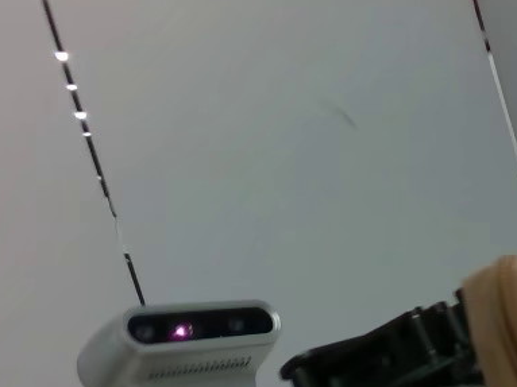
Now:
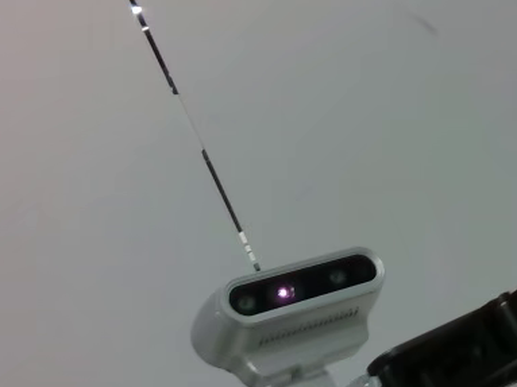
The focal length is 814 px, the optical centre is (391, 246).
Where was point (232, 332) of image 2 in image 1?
[124, 360]
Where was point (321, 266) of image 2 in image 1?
[222, 311]
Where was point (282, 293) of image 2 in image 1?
[180, 331]
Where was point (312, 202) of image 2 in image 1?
[221, 287]
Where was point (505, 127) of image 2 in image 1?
[416, 240]
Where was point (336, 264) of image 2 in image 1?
[236, 313]
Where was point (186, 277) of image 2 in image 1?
[80, 346]
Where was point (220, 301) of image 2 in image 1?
[118, 327]
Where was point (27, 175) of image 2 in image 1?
out of view
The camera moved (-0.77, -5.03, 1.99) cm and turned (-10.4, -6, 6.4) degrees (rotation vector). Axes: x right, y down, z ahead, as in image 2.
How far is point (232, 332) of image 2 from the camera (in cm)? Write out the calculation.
Match in image 1: (124, 360)
Lens distortion: small
With the camera's turn undone = (124, 360) rotated by (10.4, 6, -6.4) degrees = (224, 234)
Shift in y = 234 - 332 = -98 px
Pixels from centre = 234 - 246 = -12 px
Depth = (focal length * move down - pixels from centre * move ahead) / shift = (814 * (-5.03) - (-12) * 1.99) / (-98) = (-4094.42 - (-23.88)) / (-98) = -4070.54 / (-98) = 41.5 cm
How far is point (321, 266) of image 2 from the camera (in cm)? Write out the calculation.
Match in image 1: (222, 311)
Lens distortion: small
With the camera's turn undone = (222, 311) rotated by (10.4, 6, -6.4) degrees = (309, 177)
Shift in y = 177 - 266 = -89 px
Pixels from centre = 177 - 246 = -69 px
Depth = (focal length * move down - pixels from centre * move ahead) / shift = (814 * (-5.03) - (-69) * 1.99) / (-89) = (-4094.42 - (-137.31)) / (-89) = -3957.11 / (-89) = 44.5 cm
